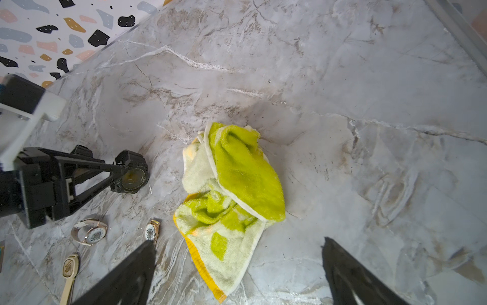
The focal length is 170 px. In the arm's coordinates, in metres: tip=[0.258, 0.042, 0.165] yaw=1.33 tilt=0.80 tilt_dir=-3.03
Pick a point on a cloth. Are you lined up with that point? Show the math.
Cloth: at (237, 179)
Going straight down, the gripper lands at: (276, 223)
Error right in the image ≈ -0.039 m
Error up in the image ≈ 0.048 m
Image right, in the arm's axes = (cos(yaw), sin(yaw)) = (cos(1.33), sin(1.33)) = (0.238, 0.971)
Image up, in the arm's axes = (-sin(yaw), cos(yaw)) = (-0.971, 0.238)
Move = error right · image right + error up · image up = -0.039 · (0.238, 0.971) + 0.048 · (-0.971, 0.238) = (-0.056, -0.026) m
Goal = tip + move = (0.258, 0.042) + (-0.056, -0.026) = (0.202, 0.016) m
Distance to move = √((-0.056)² + (-0.026)²) = 0.062 m
Lined up (within 0.02 m)? 0.062 ≥ 0.02, so no
